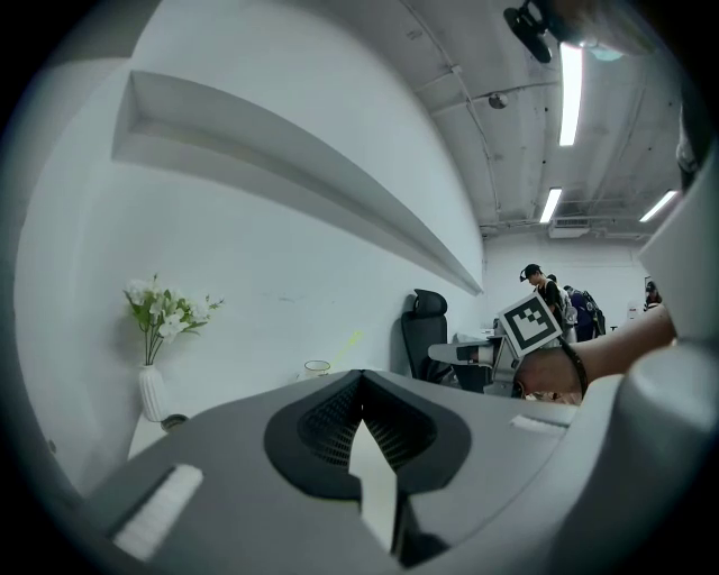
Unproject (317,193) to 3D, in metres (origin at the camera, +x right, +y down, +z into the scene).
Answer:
(-0.152, -0.339, 0.563)

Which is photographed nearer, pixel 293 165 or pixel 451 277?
pixel 293 165

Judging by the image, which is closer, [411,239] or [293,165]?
[293,165]

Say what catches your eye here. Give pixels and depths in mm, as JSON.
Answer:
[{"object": "cup", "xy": [318, 367], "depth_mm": 473}, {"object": "thin yellow-green stick", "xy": [353, 339], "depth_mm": 682}]

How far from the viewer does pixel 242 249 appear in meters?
0.396

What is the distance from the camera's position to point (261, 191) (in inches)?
16.60

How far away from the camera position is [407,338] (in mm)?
846

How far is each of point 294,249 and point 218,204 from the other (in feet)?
0.833

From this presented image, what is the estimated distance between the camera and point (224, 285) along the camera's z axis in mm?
363

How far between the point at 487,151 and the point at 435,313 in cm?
248.5

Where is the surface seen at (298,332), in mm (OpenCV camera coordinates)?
(-194, 148, 512)

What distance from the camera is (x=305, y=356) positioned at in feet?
1.717

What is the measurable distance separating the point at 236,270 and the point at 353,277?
16.65 inches

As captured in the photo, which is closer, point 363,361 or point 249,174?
point 249,174

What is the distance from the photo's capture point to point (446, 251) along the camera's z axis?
1.211 m

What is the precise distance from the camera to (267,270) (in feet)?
1.469

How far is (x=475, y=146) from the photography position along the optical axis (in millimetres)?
1614

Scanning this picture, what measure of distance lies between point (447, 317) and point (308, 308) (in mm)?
1590
